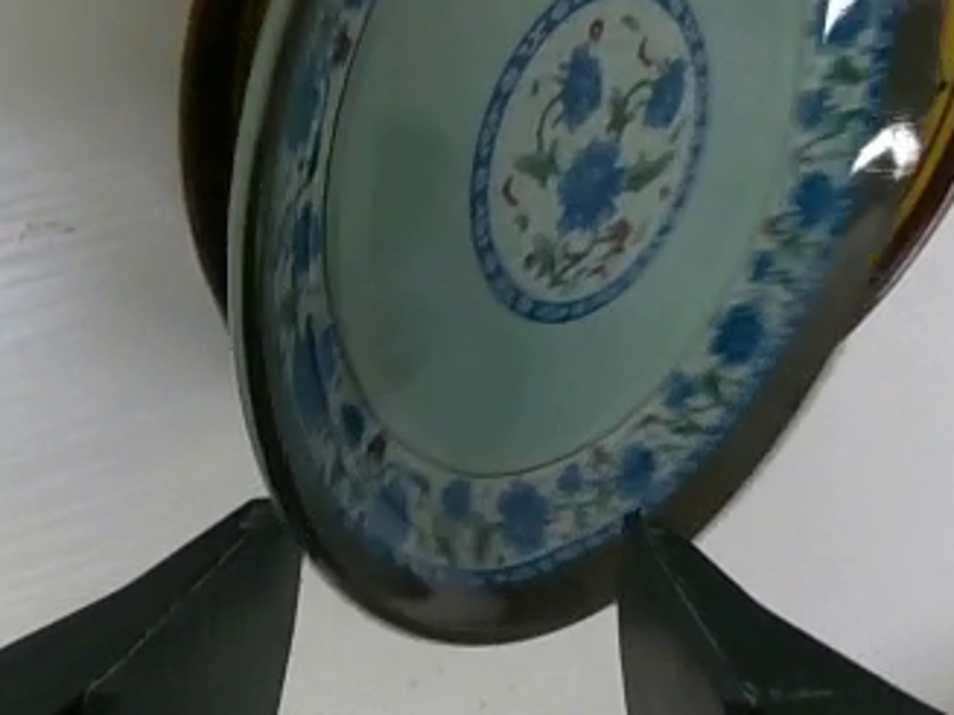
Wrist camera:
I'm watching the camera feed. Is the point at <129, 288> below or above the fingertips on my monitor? In the picture, the point at <129, 288> is above the fingertips.
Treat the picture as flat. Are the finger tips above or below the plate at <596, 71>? The finger tips appear below the plate at <596, 71> in the picture.
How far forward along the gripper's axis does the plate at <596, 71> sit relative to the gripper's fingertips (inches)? The plate at <596, 71> is 2.5 inches ahead.
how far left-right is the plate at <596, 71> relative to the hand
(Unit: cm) Roughly 2.0 centimeters right for the plate at <596, 71>.
